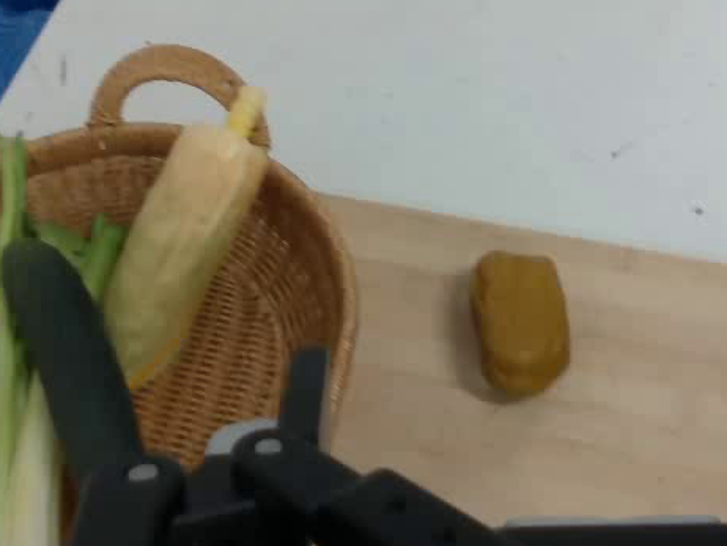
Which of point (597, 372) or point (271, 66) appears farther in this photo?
point (271, 66)

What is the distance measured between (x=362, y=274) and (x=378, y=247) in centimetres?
2.3

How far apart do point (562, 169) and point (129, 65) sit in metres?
0.308

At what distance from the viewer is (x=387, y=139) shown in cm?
68.9

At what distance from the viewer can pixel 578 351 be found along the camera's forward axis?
577mm

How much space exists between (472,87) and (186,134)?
10.62 inches

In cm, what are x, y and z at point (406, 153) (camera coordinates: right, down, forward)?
(3.1, -8.6, 68.2)

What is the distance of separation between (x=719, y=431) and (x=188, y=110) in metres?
0.425

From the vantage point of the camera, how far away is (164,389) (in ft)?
1.837

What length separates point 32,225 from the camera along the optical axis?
575 mm

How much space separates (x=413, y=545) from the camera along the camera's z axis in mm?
106

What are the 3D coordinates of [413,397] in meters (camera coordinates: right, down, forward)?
(0.029, 0.074, 0.562)

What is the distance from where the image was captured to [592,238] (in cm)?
64.4

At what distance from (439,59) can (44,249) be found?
1.120ft

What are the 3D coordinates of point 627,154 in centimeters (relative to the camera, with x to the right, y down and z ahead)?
(18.9, -8.5, 68.0)

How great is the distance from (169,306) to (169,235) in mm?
39

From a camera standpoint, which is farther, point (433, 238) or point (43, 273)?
point (433, 238)

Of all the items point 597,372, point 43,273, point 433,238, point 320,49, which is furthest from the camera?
point 320,49

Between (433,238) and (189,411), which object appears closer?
(189,411)

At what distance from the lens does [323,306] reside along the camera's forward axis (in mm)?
548

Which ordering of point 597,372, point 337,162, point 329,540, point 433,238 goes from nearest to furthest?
1. point 329,540
2. point 597,372
3. point 433,238
4. point 337,162

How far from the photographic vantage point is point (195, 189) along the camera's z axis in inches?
20.27

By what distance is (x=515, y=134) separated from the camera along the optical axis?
69.1 centimetres
